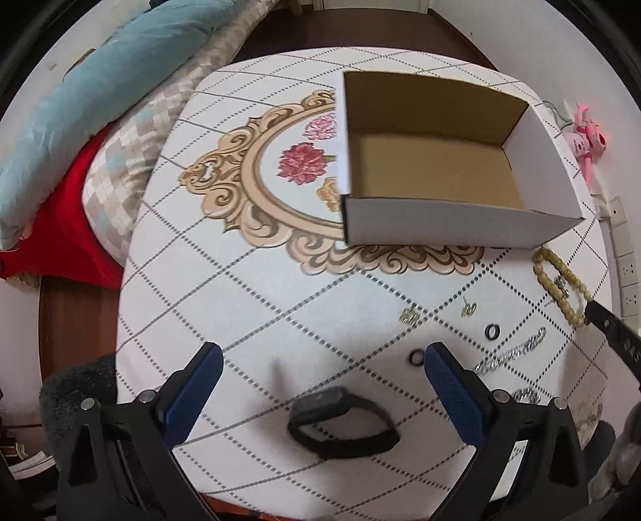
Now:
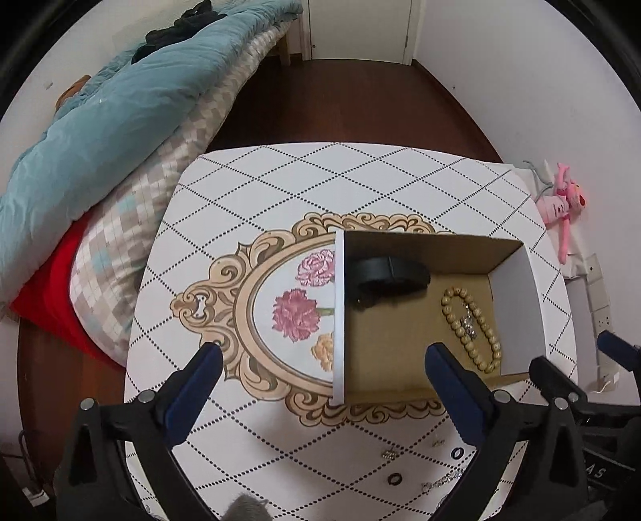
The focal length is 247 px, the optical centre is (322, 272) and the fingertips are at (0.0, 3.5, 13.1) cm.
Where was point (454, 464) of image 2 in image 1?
[489, 349]
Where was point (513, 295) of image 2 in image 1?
[529, 156]
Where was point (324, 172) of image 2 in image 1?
[332, 65]
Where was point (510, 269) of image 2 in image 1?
[523, 133]
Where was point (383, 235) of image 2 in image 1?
[386, 76]
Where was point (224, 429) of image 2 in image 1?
[217, 288]
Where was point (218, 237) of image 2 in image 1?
[229, 117]
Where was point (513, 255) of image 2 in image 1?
[523, 117]
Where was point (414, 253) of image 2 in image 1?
[421, 104]
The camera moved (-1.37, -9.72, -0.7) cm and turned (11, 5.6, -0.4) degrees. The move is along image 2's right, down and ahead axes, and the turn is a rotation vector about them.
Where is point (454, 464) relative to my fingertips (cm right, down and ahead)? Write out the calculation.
Match in image 1: (489, 349)
Lens distortion: too large to triangulate
Depth by eye ≈ 15.8 cm
Right of the camera ≈ 12.9 cm
Down from the camera ≈ 18.7 cm
Offset = (right, down, depth) - fingertips = (12.9, 18.7, 15.8) - (0.0, 3.5, 13.1) = (12.9, 15.2, 2.7) cm
Between the fingers? no
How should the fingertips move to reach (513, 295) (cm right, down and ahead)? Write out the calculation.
Match in image 1: (529, 156)
Lens distortion: too large to triangulate
Depth by eye ≈ 18.8 cm
Right of the camera ≈ 18.7 cm
Down from the camera ≈ 2.3 cm
Offset = (right, down, depth) - fingertips = (18.7, 2.3, 18.8) - (0.0, 3.5, 13.1) = (18.7, -1.2, 5.7) cm
Between the fingers? no
